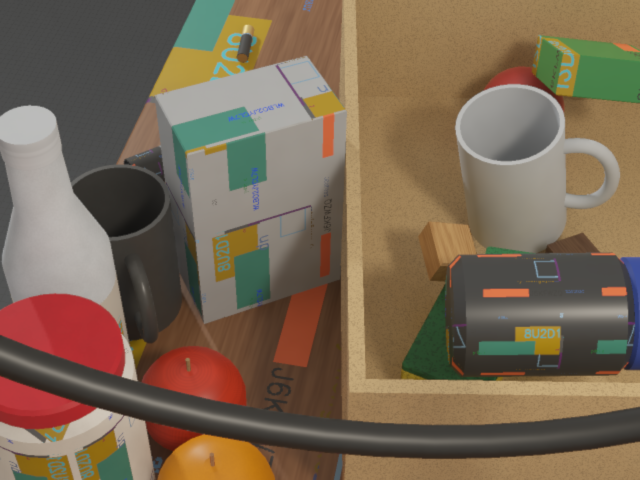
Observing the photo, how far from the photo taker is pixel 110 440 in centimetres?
54.3

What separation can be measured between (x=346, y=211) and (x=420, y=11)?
261mm

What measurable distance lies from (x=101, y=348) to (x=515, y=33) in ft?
1.562

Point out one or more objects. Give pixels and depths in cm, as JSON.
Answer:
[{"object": "block", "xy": [444, 246], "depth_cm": 70.4}, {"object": "box", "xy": [254, 185], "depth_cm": 66.8}]

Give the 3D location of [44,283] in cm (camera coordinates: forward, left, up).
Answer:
(57.4, 14.8, -2.3)

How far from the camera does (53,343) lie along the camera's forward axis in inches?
21.11

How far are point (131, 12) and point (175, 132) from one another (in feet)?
5.078

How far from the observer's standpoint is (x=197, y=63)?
946 mm

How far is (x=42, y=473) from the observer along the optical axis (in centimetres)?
53.9

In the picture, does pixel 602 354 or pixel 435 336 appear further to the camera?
pixel 435 336

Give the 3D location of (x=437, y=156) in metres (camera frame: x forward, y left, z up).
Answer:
(0.856, -0.094, 0.067)

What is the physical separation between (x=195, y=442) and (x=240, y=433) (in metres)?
0.296

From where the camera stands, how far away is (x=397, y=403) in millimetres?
560

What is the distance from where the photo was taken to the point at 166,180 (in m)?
0.713

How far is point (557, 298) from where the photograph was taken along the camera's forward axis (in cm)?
58.8

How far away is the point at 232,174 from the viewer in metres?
0.653

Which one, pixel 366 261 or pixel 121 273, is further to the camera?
pixel 366 261
